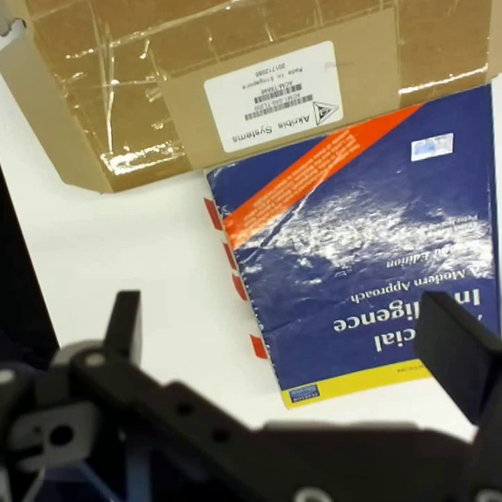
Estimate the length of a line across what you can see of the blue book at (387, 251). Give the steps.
True size ≈ 17.7 cm
Opposite edges: (247, 295), (496, 217)
Size in the image = √((496 − 247)² + (295 − 217)²) = 261 px
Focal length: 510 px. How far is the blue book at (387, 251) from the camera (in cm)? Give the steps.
Depth = focal length × true size / size in the image = 510 × 17.7 / 261 = 34.6 cm
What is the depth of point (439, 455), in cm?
8.9
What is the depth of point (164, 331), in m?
0.467
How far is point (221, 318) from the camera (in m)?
0.456
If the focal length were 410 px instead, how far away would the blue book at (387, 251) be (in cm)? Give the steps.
Depth = focal length × true size / size in the image = 410 × 17.7 / 261 = 27.8 cm
